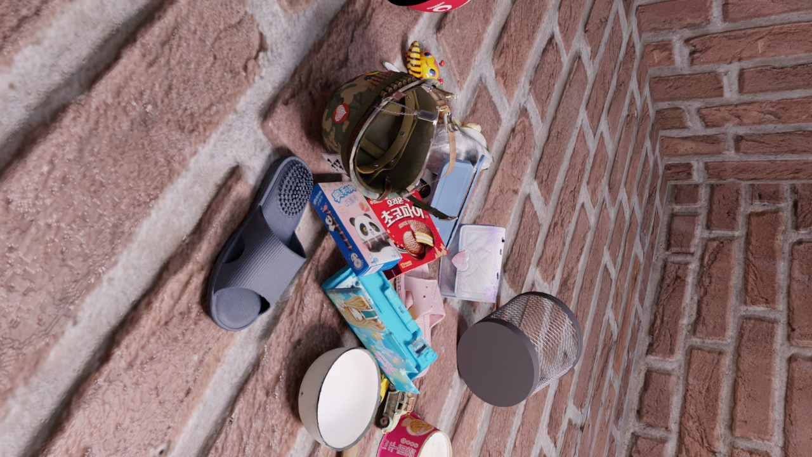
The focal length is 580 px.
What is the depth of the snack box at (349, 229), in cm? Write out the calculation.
Endpoints: (327, 182), (381, 271)
Real size ≈ 15.8 cm
Apparent size = √((381 - 327)² + (271 - 182)²) = 104 px
Depth = focal length · real size / apparent size = 580 · 15.8 / 104 = 88.1 cm
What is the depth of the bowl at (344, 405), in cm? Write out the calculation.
Endpoints: (339, 347), (338, 451)
Real size ≈ 15.9 cm
Apparent size = √((339 - 338)² + (451 - 347)²) = 104 px
Depth = focal length · real size / apparent size = 580 · 15.9 / 104 = 88.7 cm
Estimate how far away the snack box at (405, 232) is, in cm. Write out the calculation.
Endpoints: (397, 196), (414, 269)
Real size ≈ 13.0 cm
Apparent size = √((414 - 397)² + (269 - 196)²) = 75 px
Depth = focal length · real size / apparent size = 580 · 13.0 / 75 = 100.5 cm
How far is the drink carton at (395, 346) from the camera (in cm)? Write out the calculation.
Endpoints: (390, 307), (396, 387)
Real size ≈ 14.2 cm
Apparent size = √((396 - 390)² + (387 - 307)²) = 80 px
Depth = focal length · real size / apparent size = 580 · 14.2 / 80 = 103.0 cm
